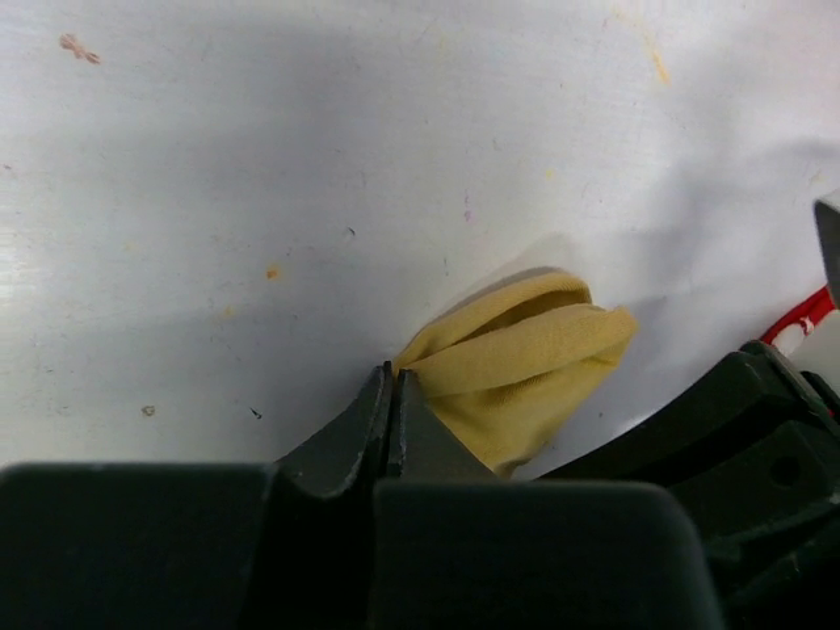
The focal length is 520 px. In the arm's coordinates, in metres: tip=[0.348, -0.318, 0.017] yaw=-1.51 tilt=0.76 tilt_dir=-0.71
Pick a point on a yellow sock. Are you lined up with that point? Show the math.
Yellow sock: at (525, 361)
Going straight down, the gripper lands at: (388, 372)
Gap right in the picture ≈ 0.030 m
Gap up in the picture ≈ 0.006 m
Picture right, in the arm's axes = (cos(yaw), sin(yaw)) = (cos(-1.51), sin(-1.51)) = (0.061, -0.998)
Picture up, in the arm's axes = (-sin(yaw), cos(yaw)) = (0.998, 0.061)
Move = gap right * picture right + gap up * picture up = 0.030 * (0.061, -0.998) + 0.006 * (0.998, 0.061) = (0.008, -0.030) m
New position = tip + move = (0.348, -0.318) + (0.008, -0.030) = (0.356, -0.348) m
Distance to move = sqrt(0.008^2 + (-0.030)^2) = 0.031 m
Lined up (within 0.02 m)? 0.031 >= 0.02, so no
